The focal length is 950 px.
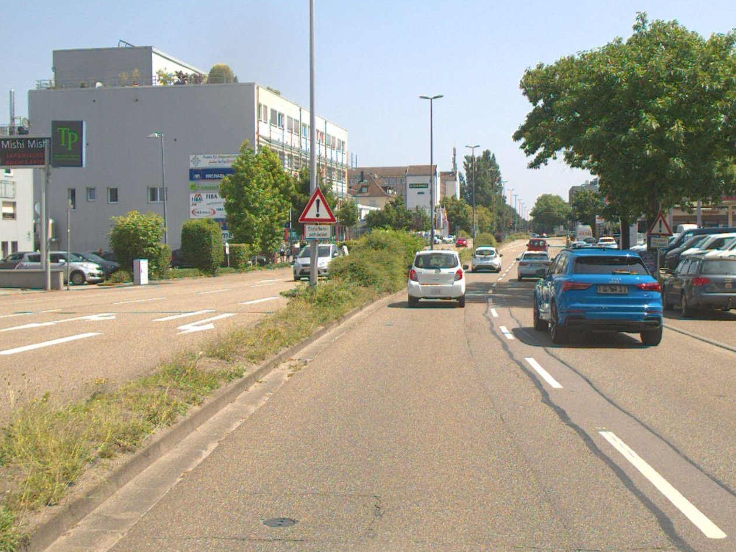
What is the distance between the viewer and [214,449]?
7.47 m

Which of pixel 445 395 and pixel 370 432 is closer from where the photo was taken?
pixel 370 432

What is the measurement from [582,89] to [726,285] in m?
9.30

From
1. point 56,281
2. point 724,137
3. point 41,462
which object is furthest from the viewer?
point 56,281

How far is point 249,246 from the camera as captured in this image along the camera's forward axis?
5897cm

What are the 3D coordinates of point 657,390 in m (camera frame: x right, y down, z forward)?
(3.27, 1.24, 10.57)

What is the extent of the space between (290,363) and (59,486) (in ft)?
25.3

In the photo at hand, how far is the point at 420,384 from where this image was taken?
11.1m

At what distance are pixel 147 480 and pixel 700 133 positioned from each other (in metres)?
28.4

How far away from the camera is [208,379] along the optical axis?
380 inches

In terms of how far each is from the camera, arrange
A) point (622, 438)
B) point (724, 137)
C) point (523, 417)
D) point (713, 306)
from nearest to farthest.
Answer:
point (622, 438)
point (523, 417)
point (713, 306)
point (724, 137)

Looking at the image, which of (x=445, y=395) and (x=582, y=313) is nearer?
(x=445, y=395)

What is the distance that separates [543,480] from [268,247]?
5788 cm

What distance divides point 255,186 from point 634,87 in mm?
34642

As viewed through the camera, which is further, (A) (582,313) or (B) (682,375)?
(A) (582,313)

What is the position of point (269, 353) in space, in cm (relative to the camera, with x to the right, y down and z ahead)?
(-127, 95, 1230)

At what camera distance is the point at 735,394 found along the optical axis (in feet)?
34.1

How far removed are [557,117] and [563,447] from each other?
2964cm

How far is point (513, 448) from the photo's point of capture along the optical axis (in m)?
7.49

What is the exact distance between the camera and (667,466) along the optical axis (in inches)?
270

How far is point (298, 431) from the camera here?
26.8ft

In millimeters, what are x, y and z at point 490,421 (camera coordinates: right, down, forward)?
(1120, 1266, 8631)

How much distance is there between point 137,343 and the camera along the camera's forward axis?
14.4 m
